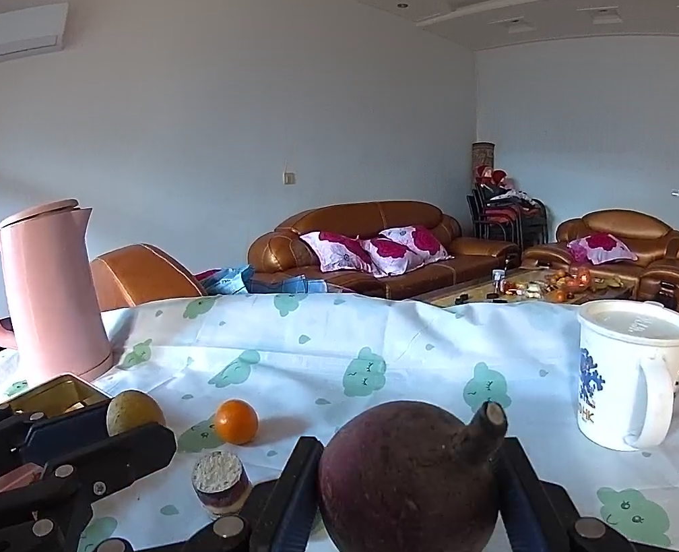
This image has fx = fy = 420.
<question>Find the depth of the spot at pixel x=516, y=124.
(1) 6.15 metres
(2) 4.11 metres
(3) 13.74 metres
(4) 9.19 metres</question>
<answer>2</answer>
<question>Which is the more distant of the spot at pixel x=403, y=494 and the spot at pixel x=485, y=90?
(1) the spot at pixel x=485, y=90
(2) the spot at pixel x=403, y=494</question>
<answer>1</answer>
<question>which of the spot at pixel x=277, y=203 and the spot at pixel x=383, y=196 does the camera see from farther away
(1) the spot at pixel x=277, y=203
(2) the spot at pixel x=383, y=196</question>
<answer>2</answer>
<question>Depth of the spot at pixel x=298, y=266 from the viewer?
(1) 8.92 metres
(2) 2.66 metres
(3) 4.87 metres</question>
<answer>2</answer>
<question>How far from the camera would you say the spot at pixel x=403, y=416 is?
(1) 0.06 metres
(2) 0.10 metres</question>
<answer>2</answer>
